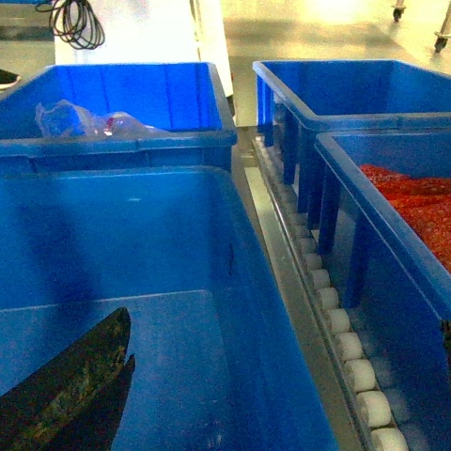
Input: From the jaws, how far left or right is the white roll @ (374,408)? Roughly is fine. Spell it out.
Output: Right by ten centimetres
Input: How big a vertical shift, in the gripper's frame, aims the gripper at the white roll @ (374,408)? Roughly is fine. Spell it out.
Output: Down by twenty-five centimetres
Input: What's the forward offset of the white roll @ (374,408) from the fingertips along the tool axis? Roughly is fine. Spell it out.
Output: Fifteen centimetres
